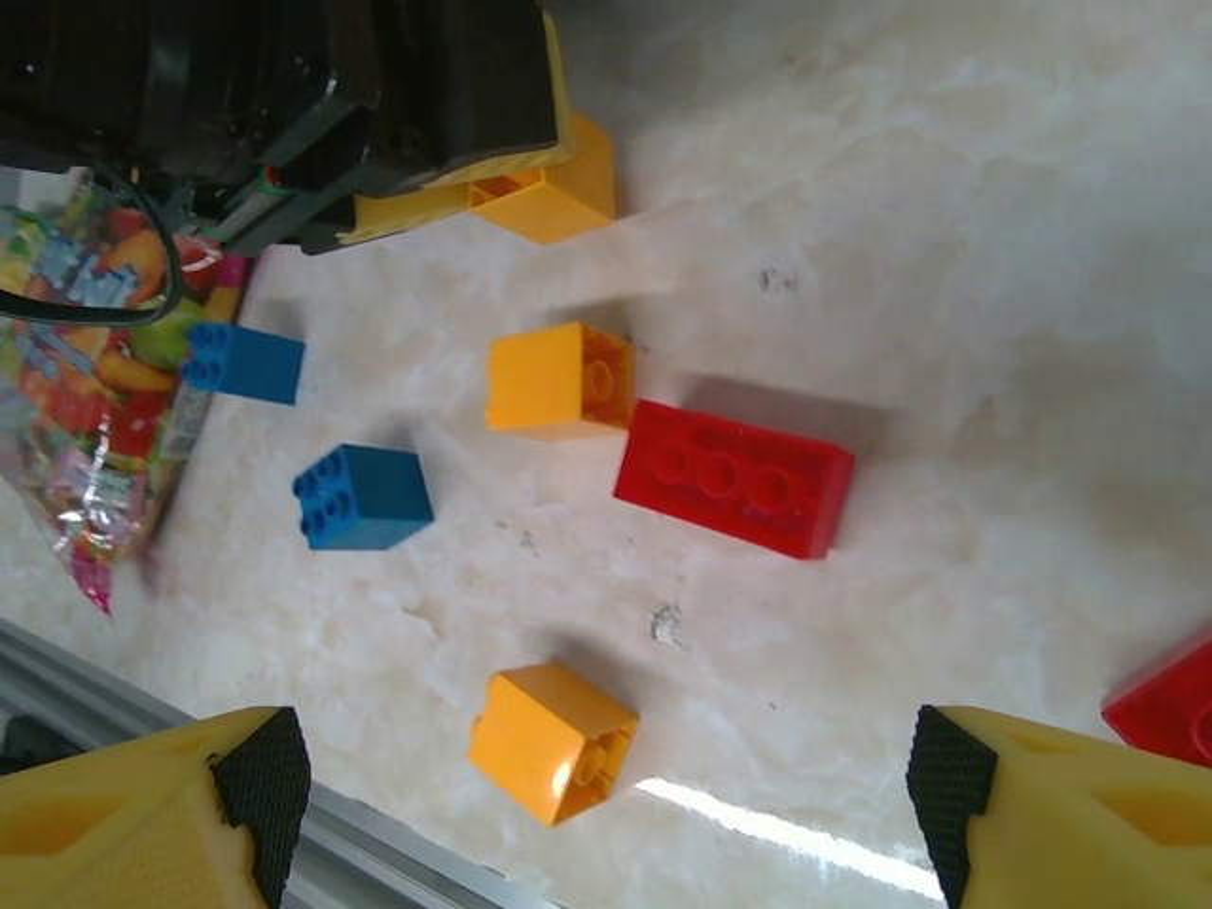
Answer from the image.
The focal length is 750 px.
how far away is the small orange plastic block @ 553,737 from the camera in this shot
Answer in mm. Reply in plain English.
Measured from the camera, the small orange plastic block @ 553,737 is 223 millimetres away.

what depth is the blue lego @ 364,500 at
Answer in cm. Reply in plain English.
The blue lego @ 364,500 lies at roughly 28 centimetres from the camera.

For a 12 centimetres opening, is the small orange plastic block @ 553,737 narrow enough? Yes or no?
Yes

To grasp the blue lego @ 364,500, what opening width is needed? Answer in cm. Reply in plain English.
In reality, the blue lego @ 364,500 is 5 centimetres wide.

